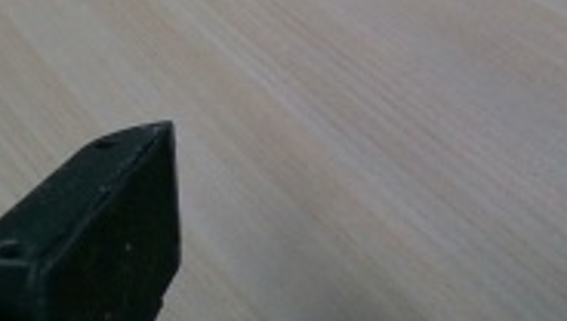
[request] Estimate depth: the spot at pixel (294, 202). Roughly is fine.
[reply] 6 inches
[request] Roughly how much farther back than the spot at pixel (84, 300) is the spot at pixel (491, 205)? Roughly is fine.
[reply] 2 inches
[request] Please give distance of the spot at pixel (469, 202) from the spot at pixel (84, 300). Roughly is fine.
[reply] 3 inches
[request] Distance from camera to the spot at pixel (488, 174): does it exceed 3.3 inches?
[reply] yep
